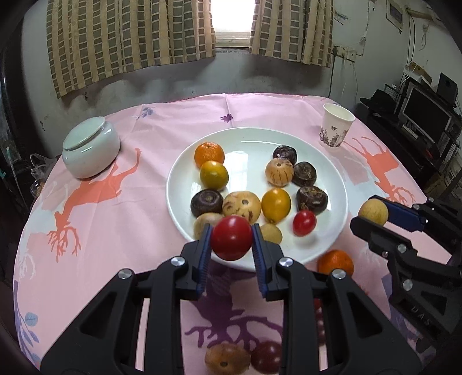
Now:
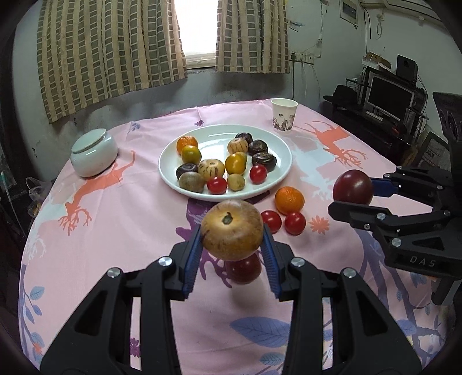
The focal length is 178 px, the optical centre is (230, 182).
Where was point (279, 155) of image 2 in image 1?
[330, 190]
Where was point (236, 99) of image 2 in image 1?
[269, 88]
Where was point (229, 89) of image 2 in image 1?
[261, 75]
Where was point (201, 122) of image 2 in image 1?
[230, 116]
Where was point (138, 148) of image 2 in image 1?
[144, 146]
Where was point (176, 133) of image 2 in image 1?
[196, 130]
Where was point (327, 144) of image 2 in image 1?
[378, 174]
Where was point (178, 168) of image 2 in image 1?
[194, 199]
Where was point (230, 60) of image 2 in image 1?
[267, 42]
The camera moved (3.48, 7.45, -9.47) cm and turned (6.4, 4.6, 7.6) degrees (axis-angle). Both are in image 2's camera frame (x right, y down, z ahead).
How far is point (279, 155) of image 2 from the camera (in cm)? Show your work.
In image 1: (330, 190)
Lens distortion: too large to triangulate
Depth ~ 34.5 cm
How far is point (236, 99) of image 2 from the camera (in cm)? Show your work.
In image 1: (269, 88)
Lens distortion: too large to triangulate
Depth ~ 105.6 cm
